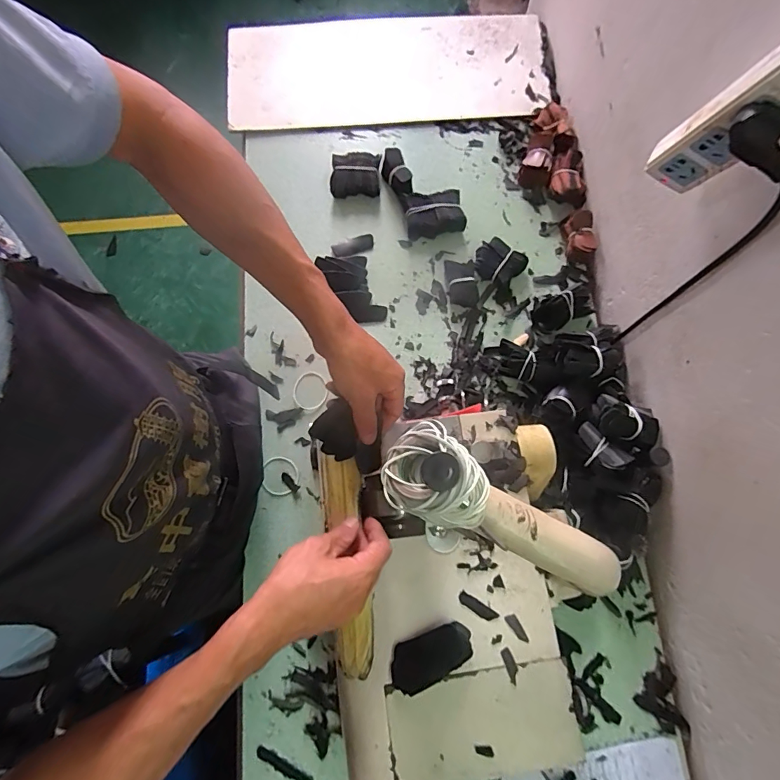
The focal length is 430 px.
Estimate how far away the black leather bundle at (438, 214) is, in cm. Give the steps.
Opposite edges: (404, 221), (464, 212)
Physical size: about 9.4 cm
Size in the image = sqrt((464 - 404)^2 + (221 - 212)^2) = 61 px
Depth = focal length * physical size / size in the image = 430 * 9.4 / 61 = 66.3 cm
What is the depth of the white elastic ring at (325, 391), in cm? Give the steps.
Opposite edges: (311, 371), (311, 412)
Physical size: about 5.9 cm
Size in the image = 412 - 371 = 41 px
Depth = focal length * physical size / size in the image = 430 * 5.9 / 41 = 61.9 cm
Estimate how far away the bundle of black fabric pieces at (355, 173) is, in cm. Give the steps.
Opposite edges: (330, 177), (380, 177)
Physical size: about 8.0 cm
Size in the image = 380 - 330 = 50 px
Depth = focal length * physical size / size in the image = 430 * 8.0 / 50 = 68.8 cm
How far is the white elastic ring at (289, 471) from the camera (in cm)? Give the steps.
Opposite edges: (281, 456), (281, 497)
Physical size: about 5.7 cm
Size in the image = 497 - 456 = 41 px
Depth = focal length * physical size / size in the image = 430 * 5.7 / 41 = 59.8 cm
